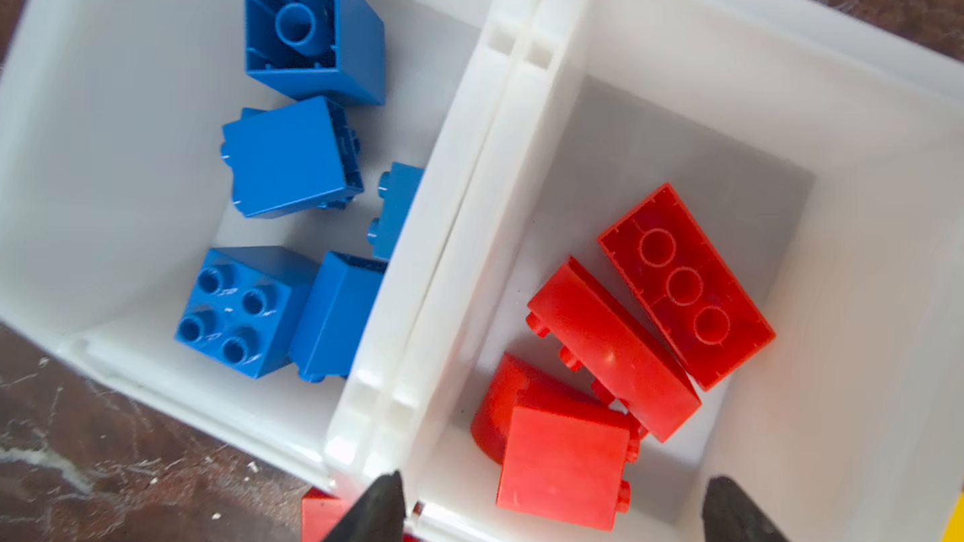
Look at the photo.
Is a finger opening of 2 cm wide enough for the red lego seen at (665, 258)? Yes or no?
no
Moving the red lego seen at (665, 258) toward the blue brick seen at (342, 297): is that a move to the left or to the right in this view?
left
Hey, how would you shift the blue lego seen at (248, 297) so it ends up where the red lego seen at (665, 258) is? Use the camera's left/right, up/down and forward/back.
14.1 cm to the right, 1.1 cm up, 1.4 cm forward
